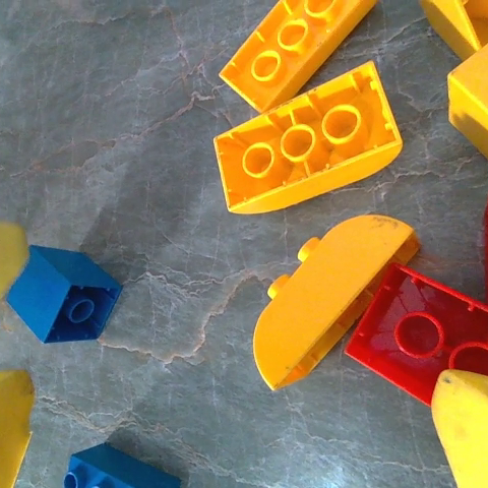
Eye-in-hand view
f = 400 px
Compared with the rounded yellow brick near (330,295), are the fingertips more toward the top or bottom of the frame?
Bottom.
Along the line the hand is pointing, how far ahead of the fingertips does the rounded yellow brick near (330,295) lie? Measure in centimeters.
About 3.0cm.
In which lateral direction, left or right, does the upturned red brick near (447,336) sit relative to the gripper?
Right.
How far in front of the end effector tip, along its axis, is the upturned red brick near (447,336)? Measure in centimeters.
About 2.1cm.
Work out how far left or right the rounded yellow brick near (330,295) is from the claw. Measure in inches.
1.1in right.
